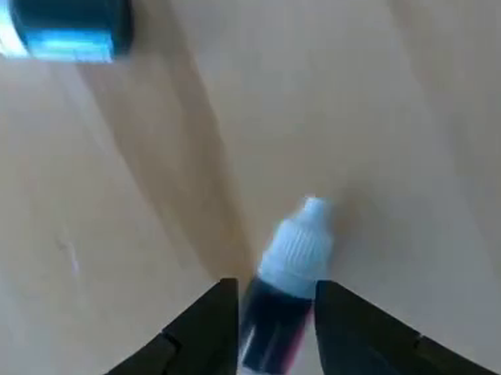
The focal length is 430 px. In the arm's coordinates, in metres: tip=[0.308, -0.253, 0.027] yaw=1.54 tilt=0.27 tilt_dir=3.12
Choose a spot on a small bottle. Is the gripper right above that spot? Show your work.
Small bottle: at (285, 280)
Where the gripper would land: (281, 295)
Gap right in the image ≈ 0.001 m
Gap up in the image ≈ 0.004 m
Image right, in the arm's axes = (cos(yaw), sin(yaw)) = (cos(1.54), sin(1.54)) = (0.031, 1.000)
Image up, in the arm's axes = (-sin(yaw), cos(yaw)) = (-1.000, 0.031)
Move = gap right * image right + gap up * image up = 0.001 * (0.031, 1.000) + 0.004 * (-1.000, 0.031) = (-0.004, 0.001) m
New position = tip + move = (0.308, -0.253) + (-0.004, 0.001) = (0.304, -0.252) m
Distance to move = sqrt((-0.004)^2 + 0.001^2) = 0.004 m
Lined up (within 0.02 m)? 0.004 < 0.02, so yes
